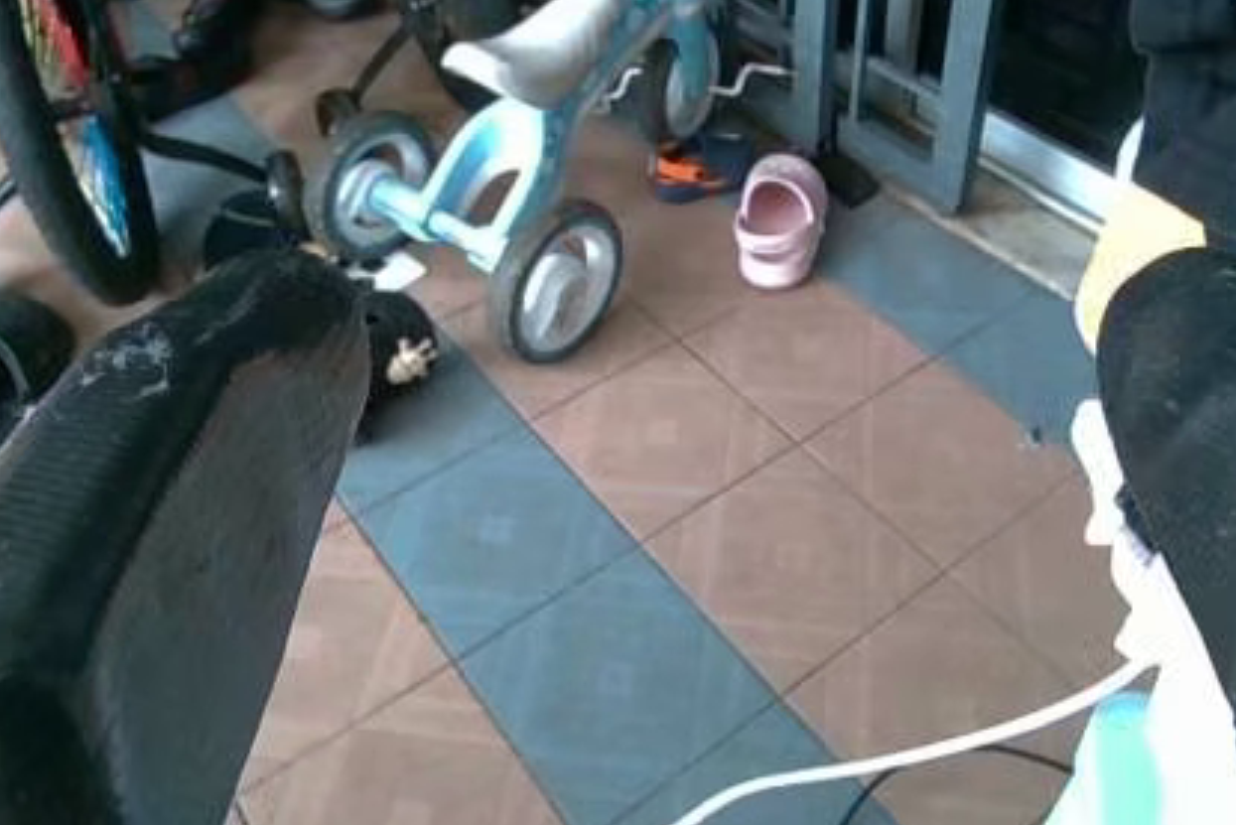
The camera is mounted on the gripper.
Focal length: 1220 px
In reality, the small pink shoe located at (775, 215) is 0.10 meters wide.
The small pink shoe located at (775, 215) appears at a camera distance of 1.38 meters.
The overall length of the small pink shoe located at (775, 215) works out to 0.16 meters.
